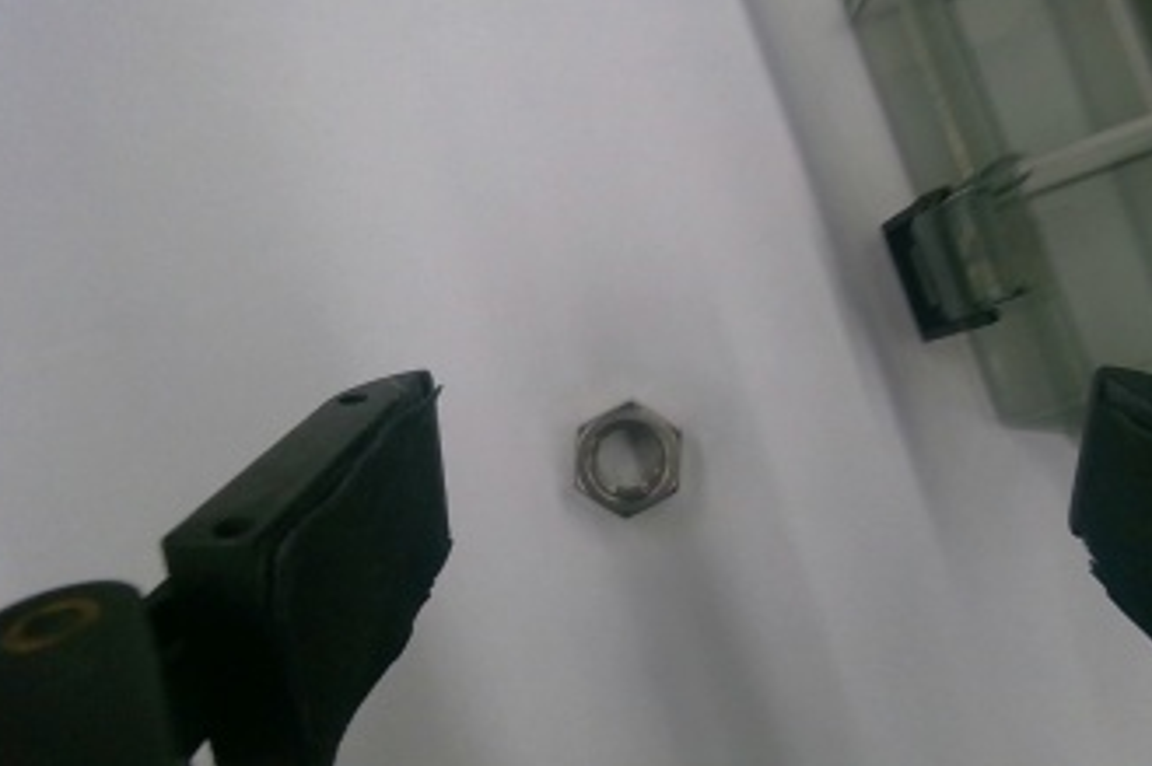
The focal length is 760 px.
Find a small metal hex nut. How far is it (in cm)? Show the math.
Pixel: (632, 421)
Edges: (628, 403), (628, 515)
Size in pixels = 515 − 403 = 112 px
Real size ≈ 2.2 cm
Distance from the camera = focal length × real size ÷ size in pixels = 760 × 2.2 ÷ 112 = 14.9 cm
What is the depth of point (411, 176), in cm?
15.7
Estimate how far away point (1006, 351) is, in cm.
14.5
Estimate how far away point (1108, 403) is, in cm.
8.8
